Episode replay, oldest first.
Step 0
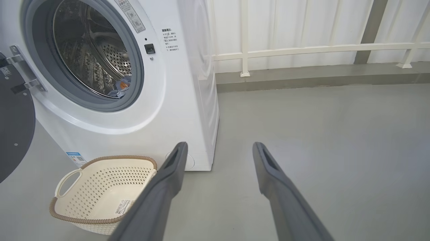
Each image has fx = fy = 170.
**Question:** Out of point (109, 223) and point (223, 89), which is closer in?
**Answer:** Point (109, 223)

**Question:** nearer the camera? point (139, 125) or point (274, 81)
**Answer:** Point (139, 125)

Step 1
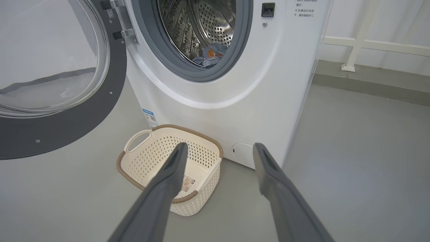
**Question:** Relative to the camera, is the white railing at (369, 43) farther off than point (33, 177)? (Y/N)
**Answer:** Y

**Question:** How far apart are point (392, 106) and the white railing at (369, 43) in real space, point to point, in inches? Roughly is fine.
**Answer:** 13 inches

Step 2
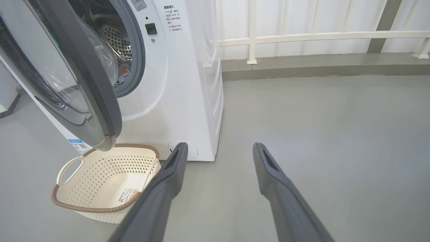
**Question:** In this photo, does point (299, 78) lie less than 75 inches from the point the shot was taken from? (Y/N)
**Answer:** Y

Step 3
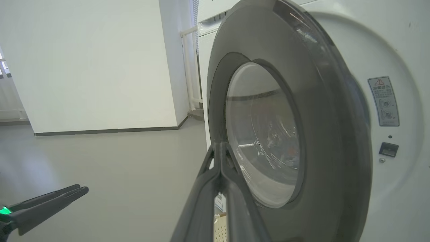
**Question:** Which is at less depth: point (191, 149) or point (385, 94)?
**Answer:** Point (385, 94)

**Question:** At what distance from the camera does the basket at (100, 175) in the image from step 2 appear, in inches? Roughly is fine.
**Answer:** 23 inches

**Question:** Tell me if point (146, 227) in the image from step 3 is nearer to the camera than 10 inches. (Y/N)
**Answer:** N

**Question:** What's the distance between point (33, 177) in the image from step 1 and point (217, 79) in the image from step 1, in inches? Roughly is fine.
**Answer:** 31 inches

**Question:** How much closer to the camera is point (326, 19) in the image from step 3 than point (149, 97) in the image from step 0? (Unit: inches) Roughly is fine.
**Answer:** 8 inches

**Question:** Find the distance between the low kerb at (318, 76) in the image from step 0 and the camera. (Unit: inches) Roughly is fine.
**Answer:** 45 inches

